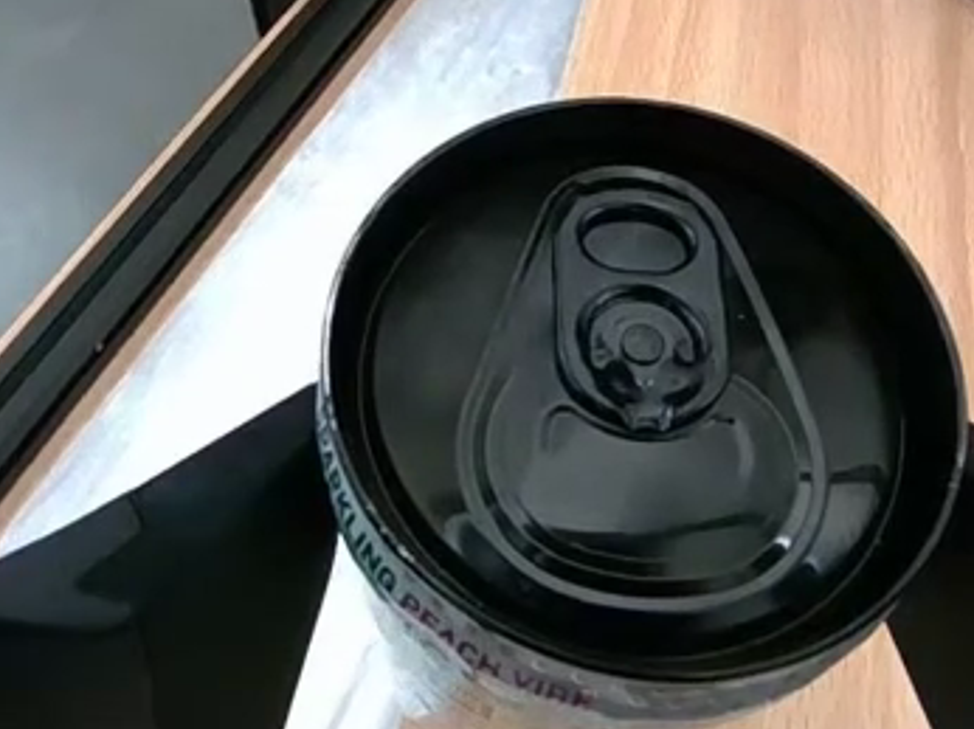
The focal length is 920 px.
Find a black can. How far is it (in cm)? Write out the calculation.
Pixel: (643, 395)
Edges: (322, 451), (959, 371)
Size in pixels = √((959 - 322)² + (451 - 371)²) = 642 px
Real size ≈ 5.8 cm
Distance = focal length · real size / size in pixels = 920 · 5.8 / 642 = 8.3 cm
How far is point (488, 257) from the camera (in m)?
0.09
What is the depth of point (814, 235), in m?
0.09
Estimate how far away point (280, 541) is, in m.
0.08
